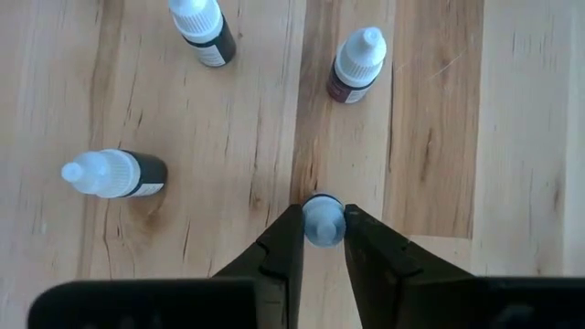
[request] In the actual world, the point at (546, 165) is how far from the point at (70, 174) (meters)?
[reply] about 0.199 m
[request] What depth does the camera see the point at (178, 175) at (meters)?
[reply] about 0.137 m
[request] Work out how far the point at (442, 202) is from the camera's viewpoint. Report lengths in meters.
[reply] about 0.141 m
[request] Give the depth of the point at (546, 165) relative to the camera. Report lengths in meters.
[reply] about 0.143 m
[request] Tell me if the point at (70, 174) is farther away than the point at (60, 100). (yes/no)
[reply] no
